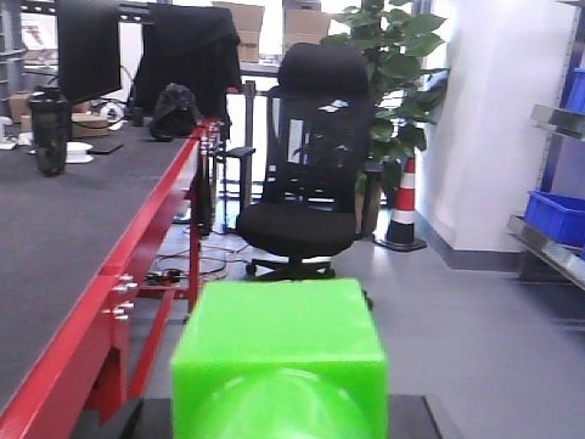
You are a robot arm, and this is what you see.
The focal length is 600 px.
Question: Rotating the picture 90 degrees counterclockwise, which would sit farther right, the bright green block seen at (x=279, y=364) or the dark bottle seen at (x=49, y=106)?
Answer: the bright green block

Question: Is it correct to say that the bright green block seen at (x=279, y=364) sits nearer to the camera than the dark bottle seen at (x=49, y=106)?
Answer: yes

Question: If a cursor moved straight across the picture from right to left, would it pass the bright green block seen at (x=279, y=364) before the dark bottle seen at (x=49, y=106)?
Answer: yes

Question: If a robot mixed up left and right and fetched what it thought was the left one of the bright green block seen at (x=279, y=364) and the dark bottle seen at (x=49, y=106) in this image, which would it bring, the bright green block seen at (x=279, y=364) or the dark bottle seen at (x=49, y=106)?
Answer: the bright green block

